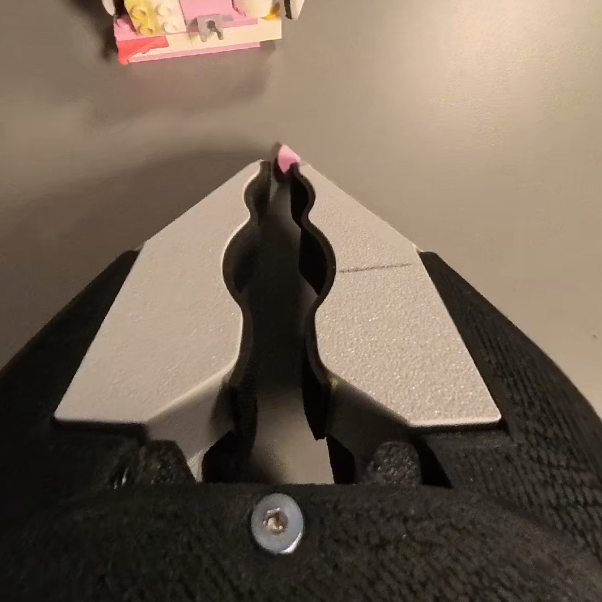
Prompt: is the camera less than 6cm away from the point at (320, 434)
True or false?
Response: False

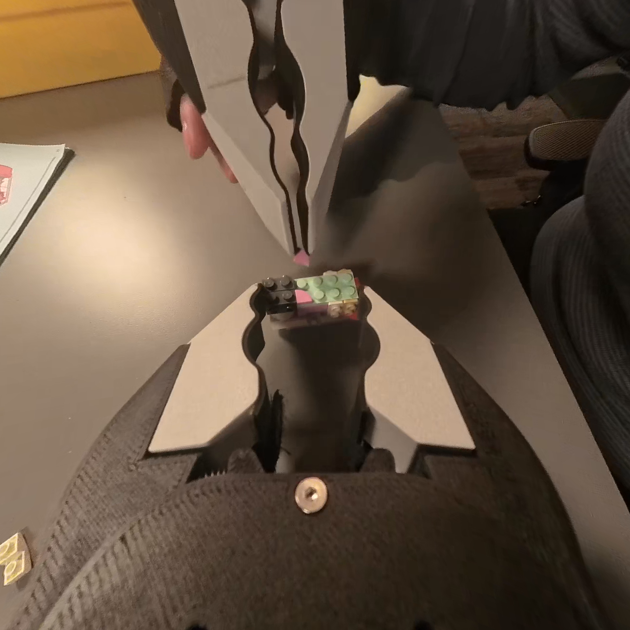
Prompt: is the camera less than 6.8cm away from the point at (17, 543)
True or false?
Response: False

